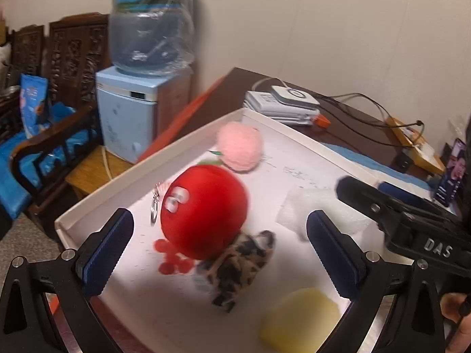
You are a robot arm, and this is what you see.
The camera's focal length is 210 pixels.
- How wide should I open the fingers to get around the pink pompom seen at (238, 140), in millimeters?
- 56 millimeters wide.
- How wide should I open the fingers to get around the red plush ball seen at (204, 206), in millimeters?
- 61 millimeters wide.
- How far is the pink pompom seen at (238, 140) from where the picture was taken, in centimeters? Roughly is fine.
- Roughly 25 centimeters from the viewpoint.
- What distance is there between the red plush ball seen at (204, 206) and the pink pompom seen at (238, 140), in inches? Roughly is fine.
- Around 5 inches, point to point.
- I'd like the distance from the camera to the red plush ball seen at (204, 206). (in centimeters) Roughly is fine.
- About 14 centimeters from the camera.
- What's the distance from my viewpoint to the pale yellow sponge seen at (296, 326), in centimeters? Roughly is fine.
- The depth is 11 centimeters.
